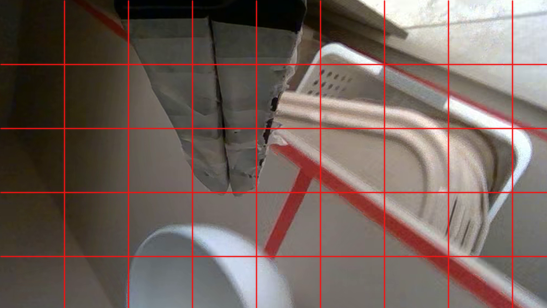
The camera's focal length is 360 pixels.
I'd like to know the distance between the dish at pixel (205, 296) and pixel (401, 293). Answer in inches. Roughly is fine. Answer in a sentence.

My estimate is 5 in.

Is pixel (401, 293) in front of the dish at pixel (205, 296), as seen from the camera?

Yes.

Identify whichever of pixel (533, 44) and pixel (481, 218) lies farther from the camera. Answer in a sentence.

That's pixel (533, 44).

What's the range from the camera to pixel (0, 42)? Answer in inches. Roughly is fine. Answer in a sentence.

It's roughly 21 in from the lens.

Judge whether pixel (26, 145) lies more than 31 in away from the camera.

No.

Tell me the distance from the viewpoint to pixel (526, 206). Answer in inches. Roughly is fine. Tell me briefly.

About 19 in from the camera.

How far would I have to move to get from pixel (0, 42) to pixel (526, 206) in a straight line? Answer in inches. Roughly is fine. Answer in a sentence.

I get 32 in.

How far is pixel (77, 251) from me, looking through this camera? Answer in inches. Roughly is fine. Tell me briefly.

16 in or so.

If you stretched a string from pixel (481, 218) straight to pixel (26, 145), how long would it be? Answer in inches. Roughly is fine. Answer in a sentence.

I'd say 24 in.

